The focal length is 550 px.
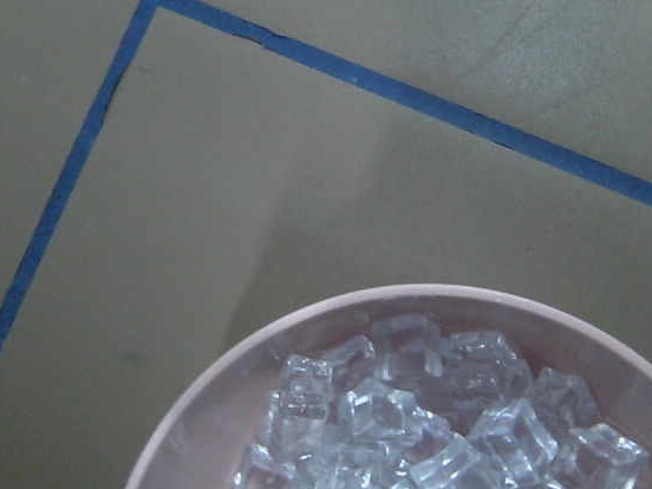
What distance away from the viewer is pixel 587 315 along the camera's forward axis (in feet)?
0.82

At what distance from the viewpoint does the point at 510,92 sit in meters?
0.26

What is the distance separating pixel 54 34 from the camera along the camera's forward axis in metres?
0.29

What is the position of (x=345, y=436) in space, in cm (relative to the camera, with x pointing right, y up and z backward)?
(0.7, -7.2, -20.4)

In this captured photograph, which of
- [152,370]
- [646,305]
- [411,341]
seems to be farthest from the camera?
[152,370]

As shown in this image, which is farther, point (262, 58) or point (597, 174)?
point (262, 58)

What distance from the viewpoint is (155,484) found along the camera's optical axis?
0.18 m

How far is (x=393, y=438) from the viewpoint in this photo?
0.20 metres

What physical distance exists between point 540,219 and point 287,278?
124 millimetres

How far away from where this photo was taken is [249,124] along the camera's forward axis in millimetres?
274

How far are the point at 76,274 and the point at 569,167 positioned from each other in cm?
24.8

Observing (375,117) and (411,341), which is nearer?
(411,341)

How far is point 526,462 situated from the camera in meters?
0.20

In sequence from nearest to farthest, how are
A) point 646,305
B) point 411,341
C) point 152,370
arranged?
1. point 411,341
2. point 646,305
3. point 152,370

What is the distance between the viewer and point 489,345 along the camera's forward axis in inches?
8.09

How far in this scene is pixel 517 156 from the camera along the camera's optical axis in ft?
0.84

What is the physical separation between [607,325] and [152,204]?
0.23m

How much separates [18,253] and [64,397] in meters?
0.08

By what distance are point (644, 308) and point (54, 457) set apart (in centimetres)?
29.5

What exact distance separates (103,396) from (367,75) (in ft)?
0.68

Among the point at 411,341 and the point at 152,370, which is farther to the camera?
the point at 152,370

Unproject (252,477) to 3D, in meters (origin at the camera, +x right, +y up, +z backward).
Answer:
(-0.030, -0.095, -0.222)

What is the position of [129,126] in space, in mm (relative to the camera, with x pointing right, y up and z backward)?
(-99, 59, -281)
